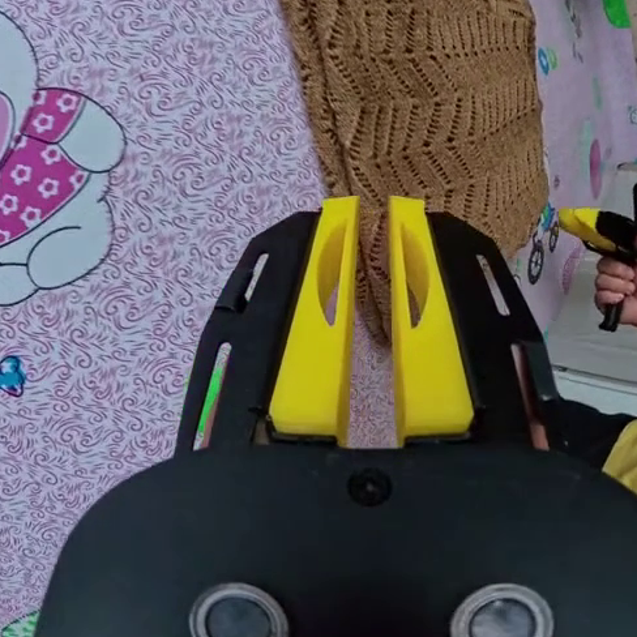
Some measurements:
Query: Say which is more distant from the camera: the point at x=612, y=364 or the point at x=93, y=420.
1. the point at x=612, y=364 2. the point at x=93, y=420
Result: 1
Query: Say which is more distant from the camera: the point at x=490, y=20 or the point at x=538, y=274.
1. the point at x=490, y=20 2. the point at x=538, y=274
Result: 2
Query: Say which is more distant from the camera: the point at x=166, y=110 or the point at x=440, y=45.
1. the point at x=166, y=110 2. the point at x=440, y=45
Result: 2
